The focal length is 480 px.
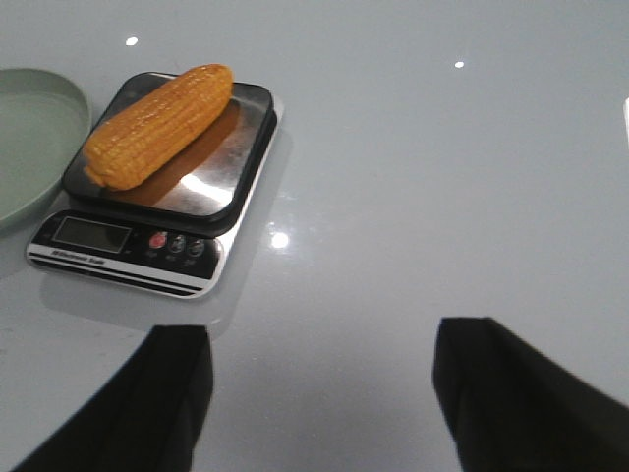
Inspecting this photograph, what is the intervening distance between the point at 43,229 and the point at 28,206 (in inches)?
0.97

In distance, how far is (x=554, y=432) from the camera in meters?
0.077

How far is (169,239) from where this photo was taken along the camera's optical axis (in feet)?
1.131

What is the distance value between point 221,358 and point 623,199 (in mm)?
317

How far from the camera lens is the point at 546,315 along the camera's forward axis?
1.055ft

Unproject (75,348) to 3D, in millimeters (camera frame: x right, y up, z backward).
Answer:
(-160, -84, -331)

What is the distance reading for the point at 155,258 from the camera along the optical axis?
0.338m

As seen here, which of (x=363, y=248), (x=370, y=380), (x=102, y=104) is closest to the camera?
(x=370, y=380)

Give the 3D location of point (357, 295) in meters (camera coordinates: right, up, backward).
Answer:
(0.032, -0.050, -0.338)

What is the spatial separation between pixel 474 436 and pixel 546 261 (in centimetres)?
28.8

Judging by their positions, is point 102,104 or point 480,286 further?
point 102,104

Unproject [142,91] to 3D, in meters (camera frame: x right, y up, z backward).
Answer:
(-0.144, 0.113, -0.415)

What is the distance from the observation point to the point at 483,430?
8.5 centimetres

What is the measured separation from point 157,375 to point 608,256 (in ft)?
1.133

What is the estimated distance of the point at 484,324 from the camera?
4.35 inches

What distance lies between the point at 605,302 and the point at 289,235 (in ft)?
0.724

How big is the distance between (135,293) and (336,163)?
18.8cm

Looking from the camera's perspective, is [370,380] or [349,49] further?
[349,49]

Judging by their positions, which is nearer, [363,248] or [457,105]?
[363,248]

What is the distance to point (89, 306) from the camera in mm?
348

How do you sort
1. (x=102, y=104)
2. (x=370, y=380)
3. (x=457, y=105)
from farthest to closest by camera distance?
(x=102, y=104) > (x=457, y=105) > (x=370, y=380)

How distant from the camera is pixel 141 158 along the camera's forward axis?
1.105 feet

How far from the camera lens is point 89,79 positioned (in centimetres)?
49.2
